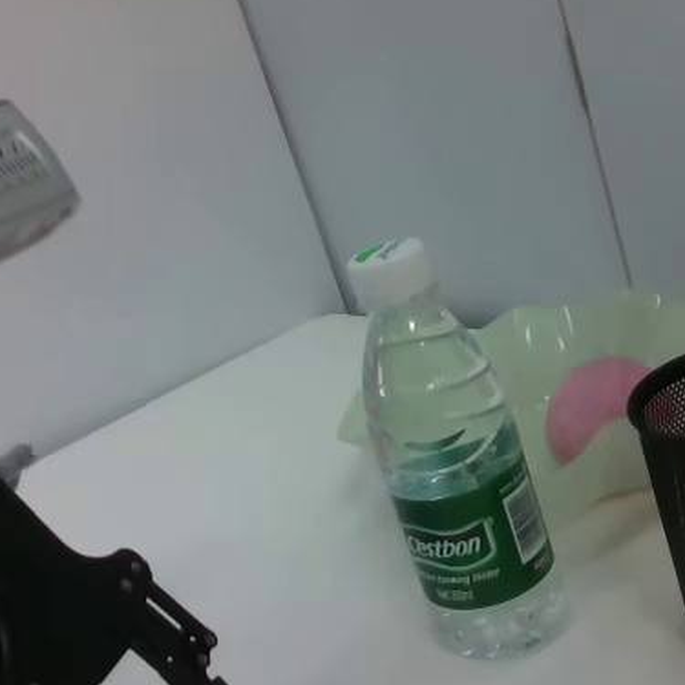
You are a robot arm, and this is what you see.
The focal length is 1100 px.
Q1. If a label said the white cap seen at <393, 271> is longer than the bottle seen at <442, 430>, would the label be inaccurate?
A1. yes

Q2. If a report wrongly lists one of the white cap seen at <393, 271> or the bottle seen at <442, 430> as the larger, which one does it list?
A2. the white cap

